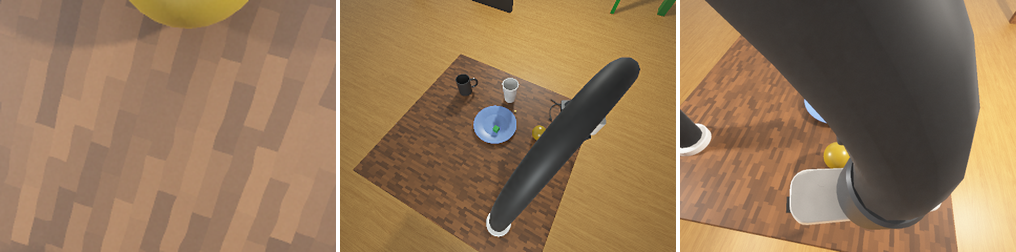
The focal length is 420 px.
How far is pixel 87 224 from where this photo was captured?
22.5cm

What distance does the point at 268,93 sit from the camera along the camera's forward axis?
20.7 centimetres

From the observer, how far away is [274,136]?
0.208 meters

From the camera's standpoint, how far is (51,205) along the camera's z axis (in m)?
0.228

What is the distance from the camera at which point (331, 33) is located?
0.201 m

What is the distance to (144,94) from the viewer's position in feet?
0.710
